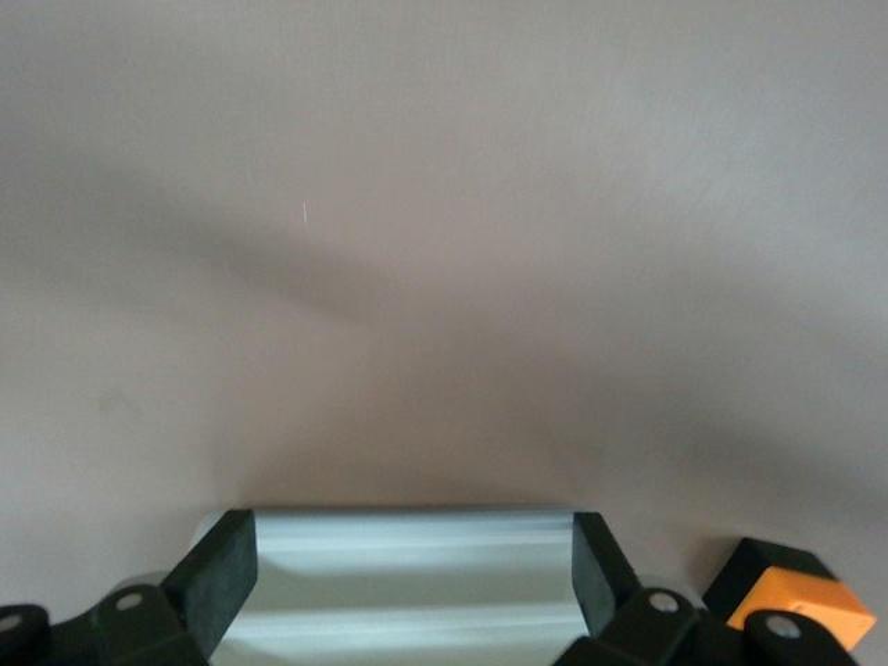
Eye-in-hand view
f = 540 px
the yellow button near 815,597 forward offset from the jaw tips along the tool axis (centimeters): 21.6
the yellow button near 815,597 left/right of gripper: right
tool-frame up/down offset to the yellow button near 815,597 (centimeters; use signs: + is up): -14.7
